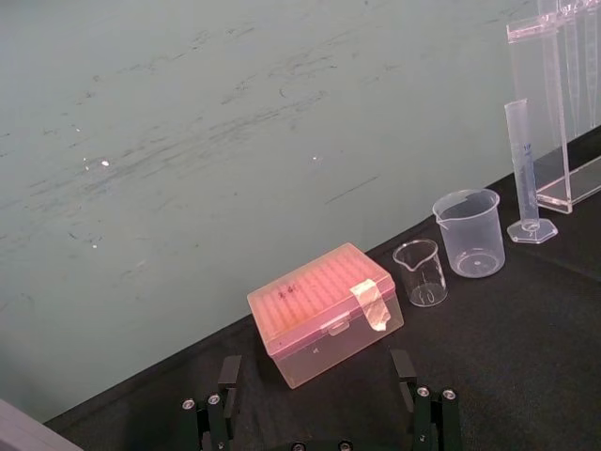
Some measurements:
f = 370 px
the spot at pixel column 285, row 266 depth value (inches): 27.5
the spot at pixel column 306, row 110 camera range (inches): 24.8
the spot at pixel column 124, row 201 depth beyond the spot at pixel column 40, row 431 (inches): 11.3
depth of the spot at pixel column 65, row 254 (inches): 23.4
